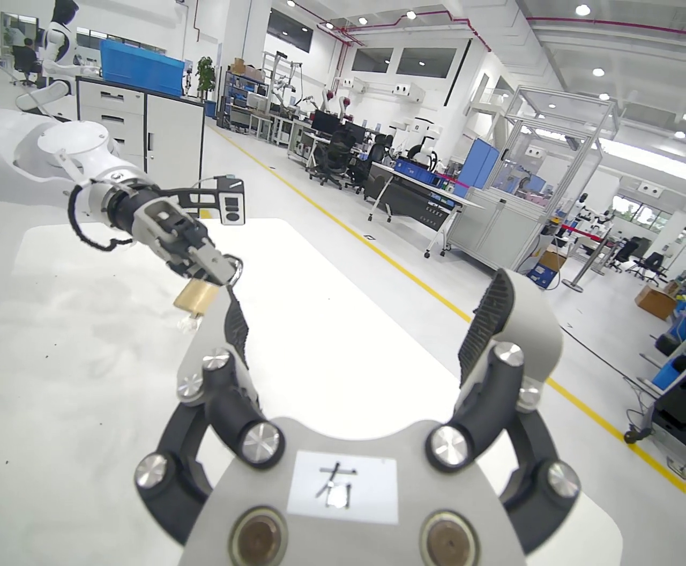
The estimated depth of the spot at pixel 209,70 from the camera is 17.1 ft.
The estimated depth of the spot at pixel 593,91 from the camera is 15.3 ft.
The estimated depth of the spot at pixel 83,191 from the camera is 0.9 ft.
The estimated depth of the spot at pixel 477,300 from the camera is 8.2 ft.
